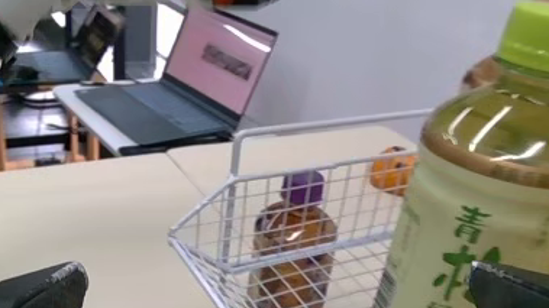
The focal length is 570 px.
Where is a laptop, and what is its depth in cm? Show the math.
Position in the image: (200, 96)
Edge pixels: (126, 133), (269, 30)
Size in the image = √((269 − 126)² + (133 − 30)²) = 176 px
True size ≈ 35.6 cm
Distance from the camera = focal length × true size ÷ size in the image = 570 × 35.6 ÷ 176 = 115.3 cm
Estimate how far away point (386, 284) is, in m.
0.225
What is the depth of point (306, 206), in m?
0.398
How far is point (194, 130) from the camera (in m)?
1.136
